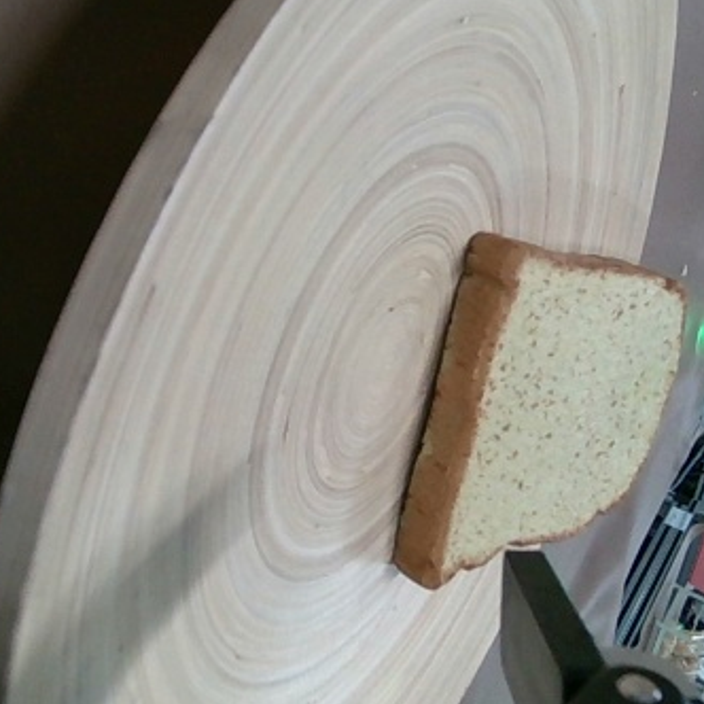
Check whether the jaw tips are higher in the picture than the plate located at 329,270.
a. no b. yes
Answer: a.
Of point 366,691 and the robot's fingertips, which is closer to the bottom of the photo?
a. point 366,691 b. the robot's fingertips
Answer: a.
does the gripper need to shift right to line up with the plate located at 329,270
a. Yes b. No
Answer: a.
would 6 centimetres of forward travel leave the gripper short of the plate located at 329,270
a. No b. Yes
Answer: a.
